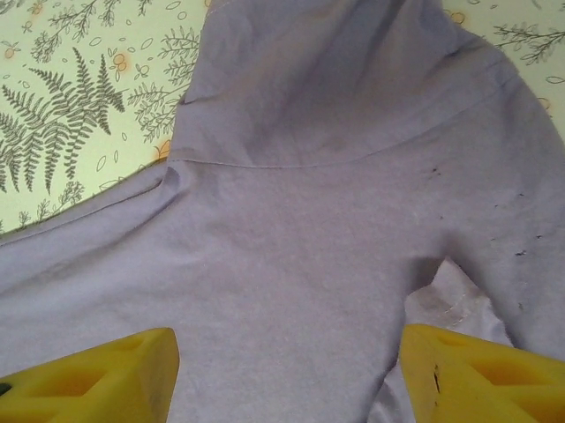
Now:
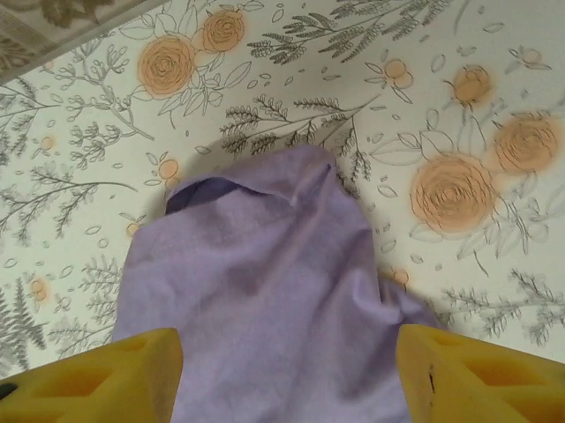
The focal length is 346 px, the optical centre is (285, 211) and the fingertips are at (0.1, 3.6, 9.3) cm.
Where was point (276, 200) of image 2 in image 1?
out of view
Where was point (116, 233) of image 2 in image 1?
[195, 6]
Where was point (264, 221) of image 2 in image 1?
out of view
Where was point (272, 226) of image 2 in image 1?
out of view
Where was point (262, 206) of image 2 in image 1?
out of view
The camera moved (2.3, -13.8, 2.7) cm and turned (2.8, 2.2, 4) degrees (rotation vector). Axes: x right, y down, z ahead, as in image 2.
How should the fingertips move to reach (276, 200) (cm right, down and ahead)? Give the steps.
Match in image 1: out of view, so can't triangulate
Depth: about 18.0 cm
Right of the camera = (x - centre x) * depth / focal length = (276 - 285) * 18.0 / 346 = -0.5 cm
Down from the camera = (y - centre y) * depth / focal length = (200 - 211) * 18.0 / 346 = -0.6 cm
From the fingertips = (right, down, depth) - fingertips = (-0.5, -0.6, 18.0) - (0.1, 3.6, 9.3) = (-0.6, -4.2, 8.7) cm
If I closed now, would that point be between the fingertips? no
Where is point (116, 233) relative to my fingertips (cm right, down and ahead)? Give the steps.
Match in image 1: (195, 6)
Lens distortion: small
With the camera's turn undone = (195, 6) rotated by (-2.8, -2.2, -4) degrees = (170, 33)
Disparity in y = 33 - 233 = -200 px
Pixels from centre = 33 - 211 = -178 px
Depth = (focal length * move down - pixels from centre * move ahead) / disparity = (346 * (-13.8) - (-178) * 2.7) / (-200) = (-4774.8 - (-480.6)) / (-200) = -4294.2 / (-200) = 21.5 cm
Right of the camera = (x - centre x) * depth / focal length = (116 - 285) * 21.5 / 346 = -10.5 cm
Down from the camera = (y - centre y) * depth / focal length = (233 - 211) * 21.5 / 346 = 1.4 cm
From the fingertips = (right, down, depth) - fingertips = (-10.5, 1.4, 21.5) - (0.1, 3.6, 9.3) = (-10.6, -2.2, 12.2) cm
If I closed now, would that point be between the fingertips? no
